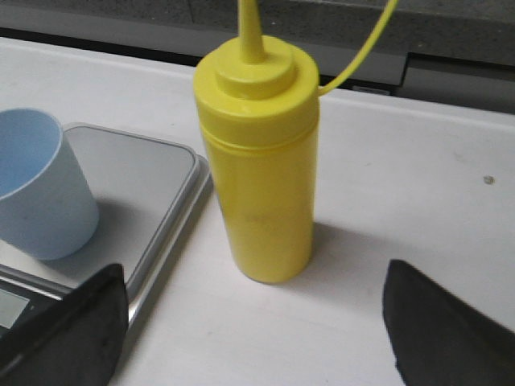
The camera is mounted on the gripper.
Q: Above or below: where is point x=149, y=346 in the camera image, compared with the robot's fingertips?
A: below
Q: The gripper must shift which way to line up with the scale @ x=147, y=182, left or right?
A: left
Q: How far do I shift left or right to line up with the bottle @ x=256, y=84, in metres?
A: 0.003 meters left
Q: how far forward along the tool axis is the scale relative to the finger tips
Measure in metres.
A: 0.198 meters
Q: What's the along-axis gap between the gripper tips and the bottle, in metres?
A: 0.074 meters
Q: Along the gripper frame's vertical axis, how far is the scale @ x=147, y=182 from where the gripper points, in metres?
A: 0.040 meters down
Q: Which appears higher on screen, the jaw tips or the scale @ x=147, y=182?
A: the scale @ x=147, y=182
